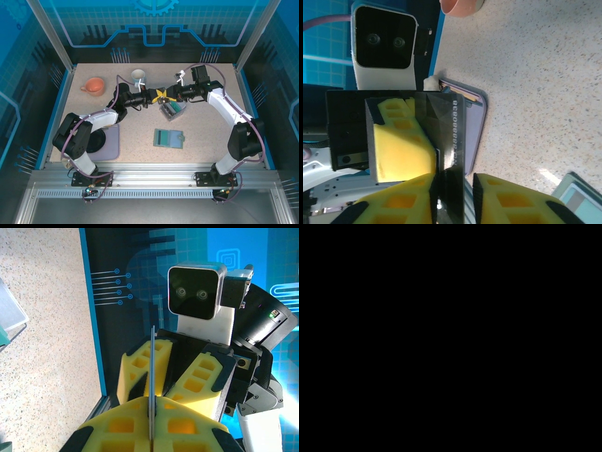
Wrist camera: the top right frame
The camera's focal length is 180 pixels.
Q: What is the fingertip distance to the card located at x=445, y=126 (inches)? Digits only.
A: 1.3
